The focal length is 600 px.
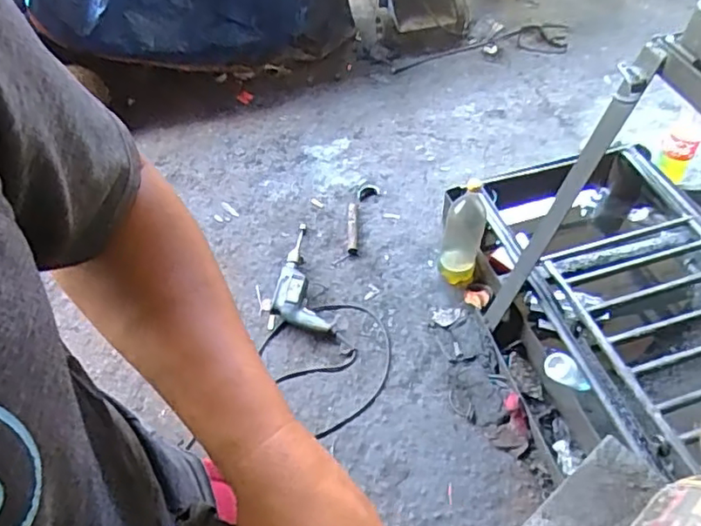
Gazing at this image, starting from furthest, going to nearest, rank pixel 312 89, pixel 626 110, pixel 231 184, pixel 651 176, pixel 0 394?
1. pixel 312 89
2. pixel 231 184
3. pixel 651 176
4. pixel 626 110
5. pixel 0 394

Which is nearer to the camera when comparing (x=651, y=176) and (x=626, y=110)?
(x=626, y=110)

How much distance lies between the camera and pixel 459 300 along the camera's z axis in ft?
5.46

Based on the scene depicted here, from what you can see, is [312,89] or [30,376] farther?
[312,89]

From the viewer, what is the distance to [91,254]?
35.3 cm

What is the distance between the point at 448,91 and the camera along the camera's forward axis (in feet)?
7.83

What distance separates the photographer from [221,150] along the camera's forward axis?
2.18 meters

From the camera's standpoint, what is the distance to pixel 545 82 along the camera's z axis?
7.879ft

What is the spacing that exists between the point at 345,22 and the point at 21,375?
107.33 inches

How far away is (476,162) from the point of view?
7.062ft

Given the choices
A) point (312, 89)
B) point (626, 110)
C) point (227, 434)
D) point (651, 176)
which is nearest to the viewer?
point (227, 434)

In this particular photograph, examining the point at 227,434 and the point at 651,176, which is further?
the point at 651,176

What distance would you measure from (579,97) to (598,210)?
0.58 meters

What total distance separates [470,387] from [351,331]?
34.8 cm

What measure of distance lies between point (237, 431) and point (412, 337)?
4.302ft

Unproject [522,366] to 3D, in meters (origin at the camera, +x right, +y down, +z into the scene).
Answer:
(0.429, 0.258, 1.499)

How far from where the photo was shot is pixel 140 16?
7.135ft

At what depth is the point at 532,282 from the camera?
5.021 feet

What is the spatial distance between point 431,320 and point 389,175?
0.61 meters

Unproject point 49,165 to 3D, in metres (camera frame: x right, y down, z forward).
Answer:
(-0.134, -0.044, 0.268)

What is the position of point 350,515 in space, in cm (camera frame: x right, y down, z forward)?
(0.0, 13.4, 31.9)

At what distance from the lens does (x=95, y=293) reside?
14.32 inches

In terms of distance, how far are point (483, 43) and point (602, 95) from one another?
558 millimetres
